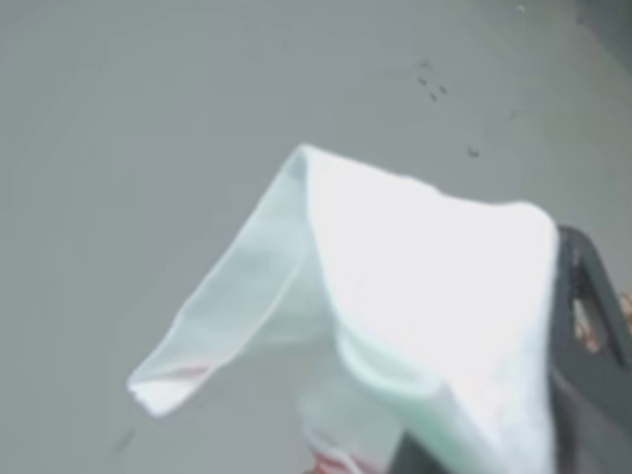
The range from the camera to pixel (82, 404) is 403 mm.
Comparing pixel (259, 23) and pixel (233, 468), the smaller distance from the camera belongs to pixel (233, 468).
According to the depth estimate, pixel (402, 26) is 521 mm from the camera.
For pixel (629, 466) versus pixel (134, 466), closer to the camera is pixel (629, 466).
